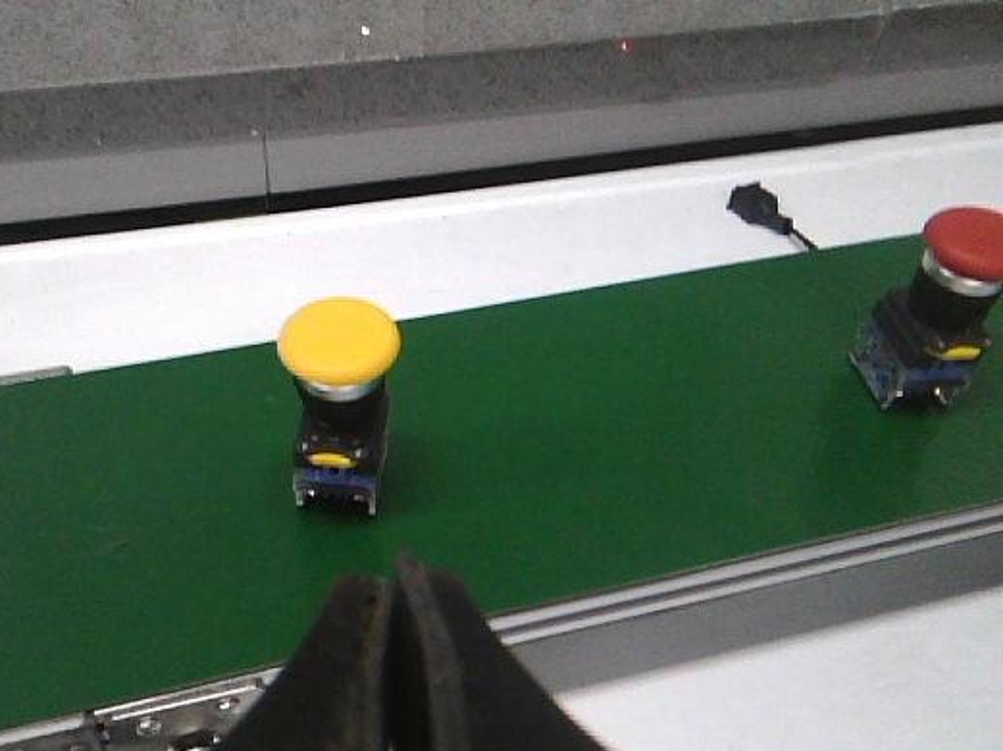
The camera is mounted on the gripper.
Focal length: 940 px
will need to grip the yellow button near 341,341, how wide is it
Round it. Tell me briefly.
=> Measured across, the yellow button near 341,341 comes to 4 centimetres.
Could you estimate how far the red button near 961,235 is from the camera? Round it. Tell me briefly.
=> In this image, the depth of the red button near 961,235 is roughly 33 centimetres.
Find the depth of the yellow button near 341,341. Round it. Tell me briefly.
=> The yellow button near 341,341 has a depth from the camera of 29 centimetres.
